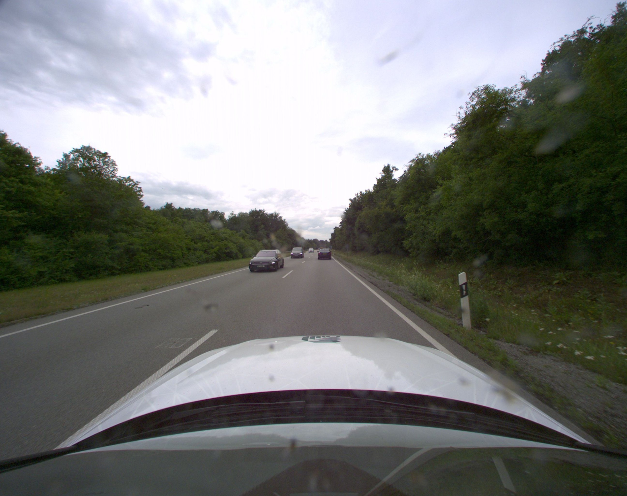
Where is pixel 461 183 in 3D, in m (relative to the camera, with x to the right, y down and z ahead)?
(7.21, -3.10, 11.76)

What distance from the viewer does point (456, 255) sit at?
39.6ft

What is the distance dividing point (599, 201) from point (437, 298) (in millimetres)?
4332

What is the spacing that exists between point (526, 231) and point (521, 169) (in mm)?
2207

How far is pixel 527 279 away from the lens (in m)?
7.47

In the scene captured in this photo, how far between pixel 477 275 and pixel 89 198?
2677cm

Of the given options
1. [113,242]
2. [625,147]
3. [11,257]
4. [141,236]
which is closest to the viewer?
[625,147]

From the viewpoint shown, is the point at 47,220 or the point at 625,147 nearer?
the point at 625,147

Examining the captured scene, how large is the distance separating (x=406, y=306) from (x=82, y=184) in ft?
80.2

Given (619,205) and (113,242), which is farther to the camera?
(113,242)

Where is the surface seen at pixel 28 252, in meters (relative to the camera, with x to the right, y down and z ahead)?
(-18.50, 0.40, 14.99)

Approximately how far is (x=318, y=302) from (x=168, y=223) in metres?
34.3

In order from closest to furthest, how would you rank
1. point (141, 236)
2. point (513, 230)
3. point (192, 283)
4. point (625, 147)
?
point (625, 147) < point (513, 230) < point (192, 283) < point (141, 236)

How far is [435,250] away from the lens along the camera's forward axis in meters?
13.8

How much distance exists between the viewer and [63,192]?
23.3 m

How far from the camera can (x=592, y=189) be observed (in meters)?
6.42

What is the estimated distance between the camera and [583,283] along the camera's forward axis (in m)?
6.01

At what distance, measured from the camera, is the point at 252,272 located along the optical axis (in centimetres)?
1493

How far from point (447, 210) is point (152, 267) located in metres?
25.8

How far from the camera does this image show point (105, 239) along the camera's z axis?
18225 millimetres

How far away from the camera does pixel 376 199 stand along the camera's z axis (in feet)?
98.1

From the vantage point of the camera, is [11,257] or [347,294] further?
[11,257]

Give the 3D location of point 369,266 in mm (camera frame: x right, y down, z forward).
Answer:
(4079, 1522, 18333)
